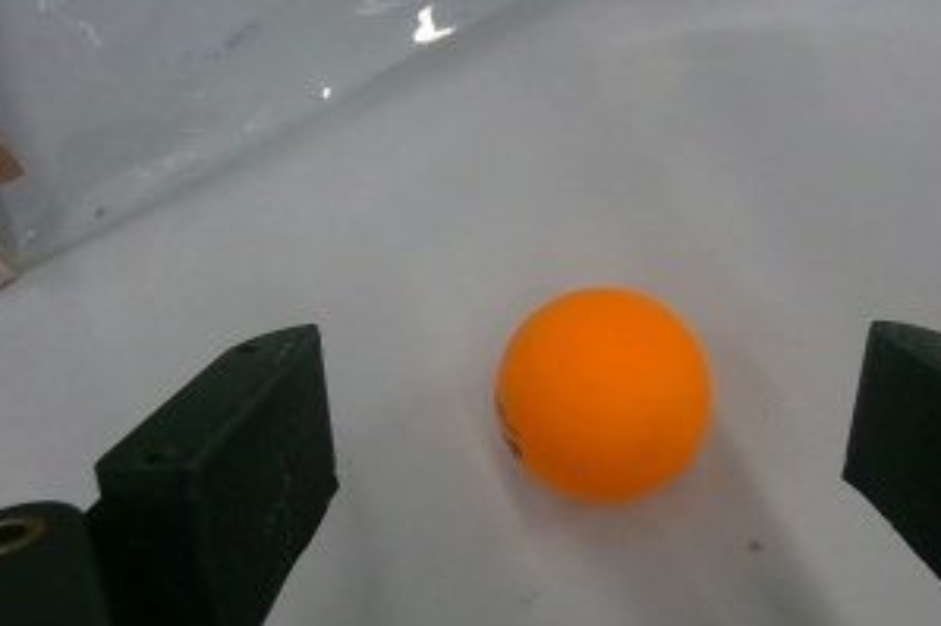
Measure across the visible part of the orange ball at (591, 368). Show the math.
Actual size ≈ 3.9 cm
Edge pixels: (558, 301), (653, 492)
Size in pixels = √((653 - 558)² + (492 - 301)²) = 213 px
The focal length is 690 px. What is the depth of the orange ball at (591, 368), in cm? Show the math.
Distance from the camera = focal length · actual size / size in pixels = 690 · 3.9 / 213 = 12.6 cm
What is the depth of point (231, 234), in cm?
17.3
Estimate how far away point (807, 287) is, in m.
0.16
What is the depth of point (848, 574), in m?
0.14
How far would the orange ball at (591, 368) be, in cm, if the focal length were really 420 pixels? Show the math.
Distance from the camera = focal length · actual size / size in pixels = 420 · 3.9 / 213 = 7.7 cm
